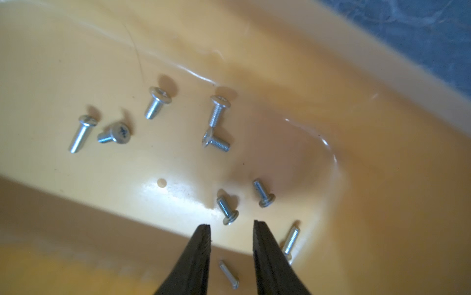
Prompt: What is the remaining forward travel for the fingers to reach the short screw at [267, 198] (inches)? Answer in JSON.
Response: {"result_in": 0.7}

Prompt: In the wrist-mounted camera's frame, is an up or a down shift needed to point at the short screw at [267, 198]? Answer in JSON.
Response: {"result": "up"}

Prompt: Determine the left-right offset of the short screw at [267, 198] from the fingertips. In inches, please. Answer in JSON. Positive means right.
Response: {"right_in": 0.9}

